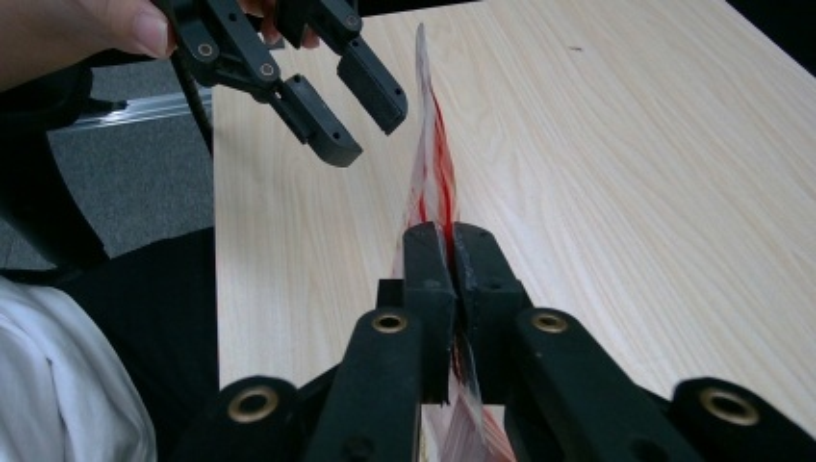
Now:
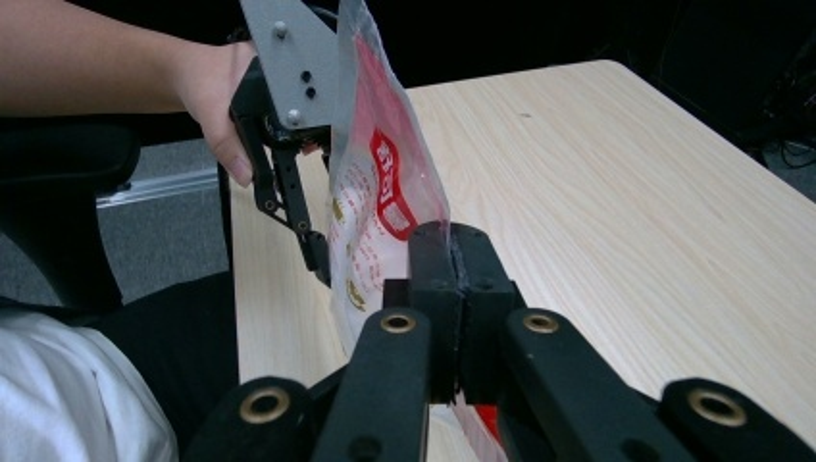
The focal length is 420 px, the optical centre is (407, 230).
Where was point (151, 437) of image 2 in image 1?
[118, 441]
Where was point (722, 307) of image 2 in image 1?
[809, 317]
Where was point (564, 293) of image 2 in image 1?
[612, 289]
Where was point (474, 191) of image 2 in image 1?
[507, 148]
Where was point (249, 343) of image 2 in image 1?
[229, 335]
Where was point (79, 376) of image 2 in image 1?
[32, 367]
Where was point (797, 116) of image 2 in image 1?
out of view
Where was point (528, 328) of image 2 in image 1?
on the gripper
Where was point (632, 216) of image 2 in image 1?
[701, 191]
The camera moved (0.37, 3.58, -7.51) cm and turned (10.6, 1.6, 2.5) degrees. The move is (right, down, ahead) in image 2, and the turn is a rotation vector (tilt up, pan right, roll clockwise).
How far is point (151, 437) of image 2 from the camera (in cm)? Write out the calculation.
In image 1: (118, 441)
Lens distortion: small
Corrected for the turn = (118, 441) rotated by (-10.6, -1.6, -2.5) degrees = (74, 571)
Shift in y = 571 - 437 = 134 px
Pixels from centre = 571 - 230 = 341 px
Depth = (focal length · move down - pixels from centre · move ahead) / shift = (420 · 3.58 - 341 · (-7.51)) / 134 = (1503.6 - (-2560.91)) / 134 = 4064.51 / 134 = 30.3 cm
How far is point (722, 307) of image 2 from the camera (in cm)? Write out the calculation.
In image 1: (809, 317)
Lens distortion: small
Corrected for the turn = (809, 317) rotated by (-10.6, -1.6, -2.5) degrees = (813, 380)
Shift in x = 813 - 722 = 91 px
Pixels from centre = 813 - 407 = 406 px
Depth = (focal length · move right - pixels from centre · move ahead) / shift = (420 · 0.37 - 406 · (-7.51)) / 91 = (155.4 - (-3049.06)) / 91 = 3204.46 / 91 = 35.2 cm
